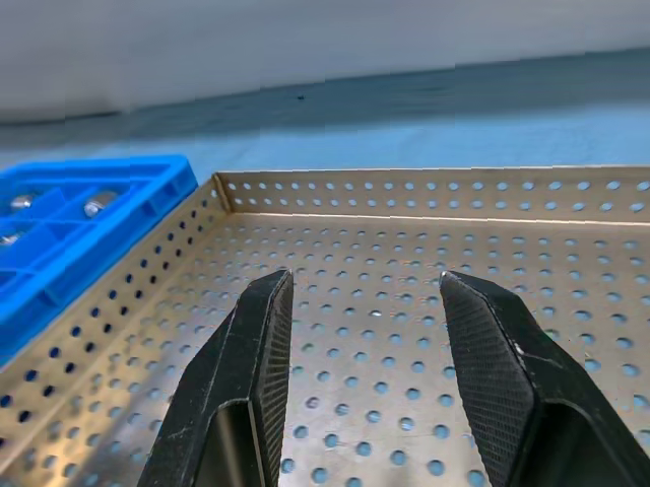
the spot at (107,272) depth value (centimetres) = 24.1
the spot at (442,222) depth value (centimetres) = 28.0
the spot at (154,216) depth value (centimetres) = 28.6
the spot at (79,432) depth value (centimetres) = 20.5
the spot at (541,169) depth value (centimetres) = 24.3
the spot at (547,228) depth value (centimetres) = 25.3
